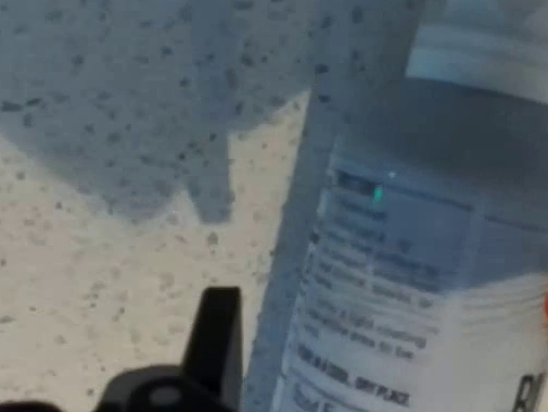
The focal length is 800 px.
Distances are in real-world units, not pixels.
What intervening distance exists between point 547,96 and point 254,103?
2.70 inches

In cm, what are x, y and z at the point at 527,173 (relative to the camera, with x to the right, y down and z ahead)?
(4.7, -0.6, 14.6)

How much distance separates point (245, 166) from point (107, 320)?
0.050 meters

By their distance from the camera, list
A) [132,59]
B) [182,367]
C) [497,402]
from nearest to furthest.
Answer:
[182,367] < [497,402] < [132,59]

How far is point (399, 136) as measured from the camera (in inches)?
5.89

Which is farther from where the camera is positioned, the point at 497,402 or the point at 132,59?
the point at 132,59

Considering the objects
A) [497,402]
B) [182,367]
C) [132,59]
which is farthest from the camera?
[132,59]

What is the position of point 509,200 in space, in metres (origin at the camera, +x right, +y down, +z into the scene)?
(0.043, -0.001, 0.144)

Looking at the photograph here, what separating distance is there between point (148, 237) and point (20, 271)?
0.101 ft

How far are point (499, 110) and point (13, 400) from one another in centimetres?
13.3

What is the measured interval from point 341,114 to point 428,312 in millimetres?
66

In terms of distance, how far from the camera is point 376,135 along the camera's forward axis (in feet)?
0.500

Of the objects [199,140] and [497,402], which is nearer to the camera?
[497,402]

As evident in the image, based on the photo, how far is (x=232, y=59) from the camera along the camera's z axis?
0.190 meters

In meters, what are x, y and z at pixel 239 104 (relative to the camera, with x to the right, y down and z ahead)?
(-0.008, -0.024, 0.192)

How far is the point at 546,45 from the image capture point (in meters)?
0.158

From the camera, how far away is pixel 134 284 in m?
0.195

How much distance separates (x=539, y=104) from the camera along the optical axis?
0.156 meters

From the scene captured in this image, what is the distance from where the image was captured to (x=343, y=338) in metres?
0.153

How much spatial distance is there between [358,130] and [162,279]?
68 millimetres

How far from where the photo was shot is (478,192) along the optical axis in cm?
14.3

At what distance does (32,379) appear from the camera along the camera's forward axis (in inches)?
7.68

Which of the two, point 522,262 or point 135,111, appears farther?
point 135,111
